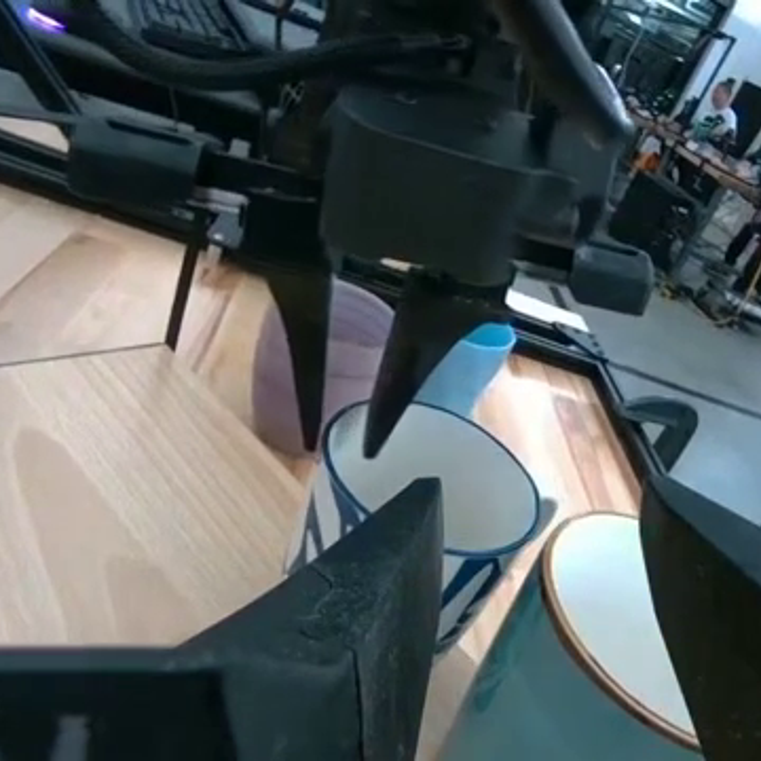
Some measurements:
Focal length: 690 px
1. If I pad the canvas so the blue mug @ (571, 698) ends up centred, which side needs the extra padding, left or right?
Right
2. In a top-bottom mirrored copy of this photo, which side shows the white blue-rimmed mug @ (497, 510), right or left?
Right
